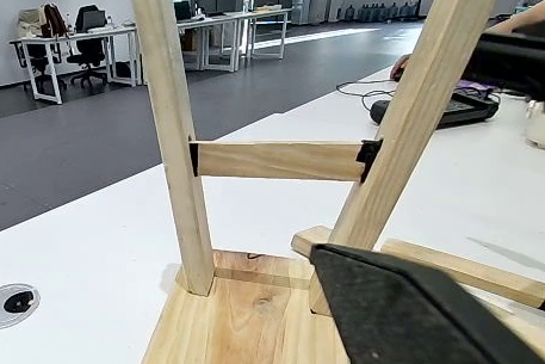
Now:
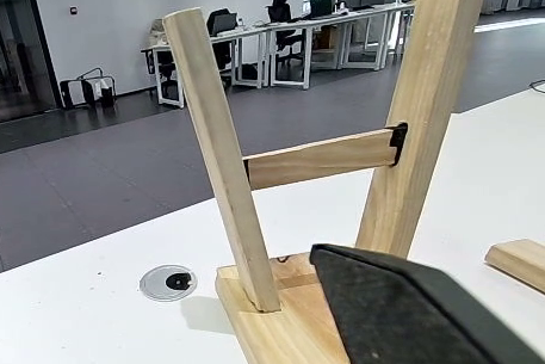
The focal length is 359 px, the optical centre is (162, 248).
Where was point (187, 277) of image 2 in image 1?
[31, 292]
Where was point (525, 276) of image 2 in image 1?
hidden
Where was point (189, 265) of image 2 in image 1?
[34, 279]
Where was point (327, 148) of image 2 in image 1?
moved
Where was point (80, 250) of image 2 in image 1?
out of view
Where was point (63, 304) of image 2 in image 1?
out of view
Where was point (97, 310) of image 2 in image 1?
out of view
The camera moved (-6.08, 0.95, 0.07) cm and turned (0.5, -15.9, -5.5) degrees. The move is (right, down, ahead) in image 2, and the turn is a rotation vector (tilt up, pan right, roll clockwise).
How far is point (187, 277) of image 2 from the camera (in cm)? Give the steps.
Match in image 1: (31, 292)
Lens distortion: small
Without the rotation = (31, 292) rotated by (-0.5, 15.9, 5.5) degrees = (132, 285)
Disparity in x = 132 - 187 = -55 px
Pixels from centre = 132 - 162 = -30 px
Depth = (focal length * move right - pixels from centre * move ahead) / disparity = (359 * (-6.08) - (-30) * 0.07) / (-55) = (-2182.72 - (-2.1)) / (-55) = -2180.62 / (-55) = 39.6 cm
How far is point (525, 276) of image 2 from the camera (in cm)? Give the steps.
Match in image 1: hidden, so can't triangulate
Depth by eye ~ 31.9 cm
